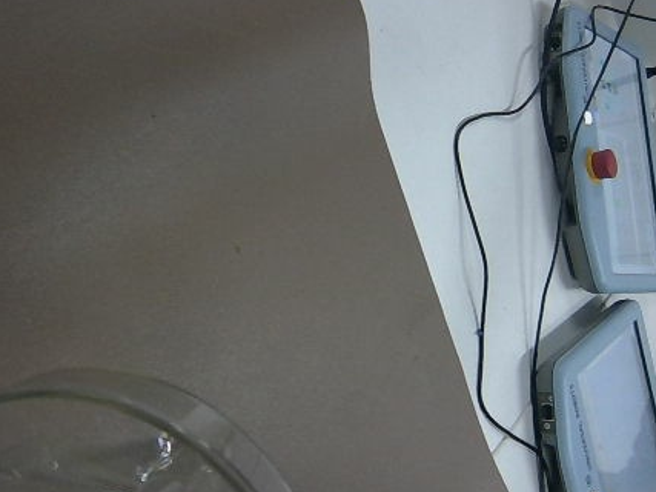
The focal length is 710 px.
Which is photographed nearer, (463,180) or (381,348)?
(381,348)

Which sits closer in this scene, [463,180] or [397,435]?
[397,435]

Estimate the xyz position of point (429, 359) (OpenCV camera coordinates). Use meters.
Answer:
(0.050, 0.056, 0.362)

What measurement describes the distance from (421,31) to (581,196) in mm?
236

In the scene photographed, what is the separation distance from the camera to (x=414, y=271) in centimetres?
36.0

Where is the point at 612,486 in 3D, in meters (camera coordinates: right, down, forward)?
(0.257, 0.218, 0.677)

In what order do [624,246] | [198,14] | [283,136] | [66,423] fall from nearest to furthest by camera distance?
1. [66,423]
2. [198,14]
3. [283,136]
4. [624,246]

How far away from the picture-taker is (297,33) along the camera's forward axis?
0.314 meters

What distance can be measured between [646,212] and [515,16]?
0.272 m

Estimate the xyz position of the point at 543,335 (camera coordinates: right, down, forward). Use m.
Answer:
(0.195, 0.082, 0.672)

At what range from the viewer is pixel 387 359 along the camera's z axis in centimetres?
33.8

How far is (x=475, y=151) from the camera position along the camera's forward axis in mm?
620

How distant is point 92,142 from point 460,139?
41.8cm

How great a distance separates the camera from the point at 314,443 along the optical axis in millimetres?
298

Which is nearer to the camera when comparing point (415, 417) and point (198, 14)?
point (198, 14)

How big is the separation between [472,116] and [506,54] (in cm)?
10.2

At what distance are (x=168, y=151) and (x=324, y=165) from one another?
0.278ft

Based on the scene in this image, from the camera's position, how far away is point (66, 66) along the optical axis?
22.9 centimetres

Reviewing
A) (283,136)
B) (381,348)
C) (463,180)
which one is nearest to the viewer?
(283,136)

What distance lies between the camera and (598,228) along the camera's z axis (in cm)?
70.7

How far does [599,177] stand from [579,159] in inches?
1.03

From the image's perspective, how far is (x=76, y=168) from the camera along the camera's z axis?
0.229 meters

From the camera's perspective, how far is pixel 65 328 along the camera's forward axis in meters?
0.221
